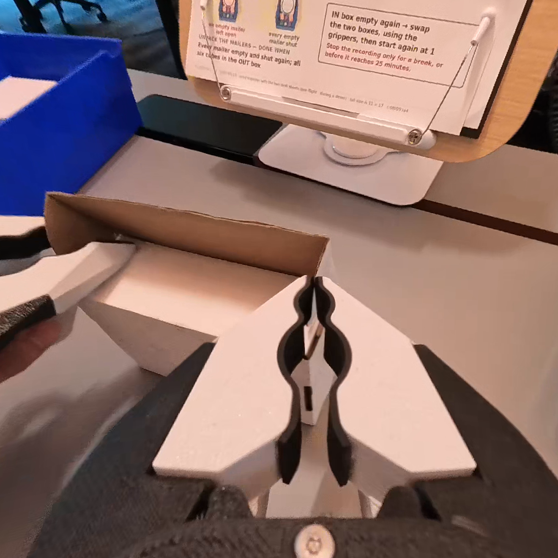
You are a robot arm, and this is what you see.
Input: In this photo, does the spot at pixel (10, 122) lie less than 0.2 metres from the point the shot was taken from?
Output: No.
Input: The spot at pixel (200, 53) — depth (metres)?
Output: 0.374 metres.
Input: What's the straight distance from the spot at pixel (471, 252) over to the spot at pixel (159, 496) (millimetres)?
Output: 358 millimetres.
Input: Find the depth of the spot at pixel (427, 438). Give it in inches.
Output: 2.5 inches.
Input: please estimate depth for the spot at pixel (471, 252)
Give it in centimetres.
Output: 33.4 centimetres.
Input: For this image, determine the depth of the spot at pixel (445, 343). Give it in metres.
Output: 0.273 metres.
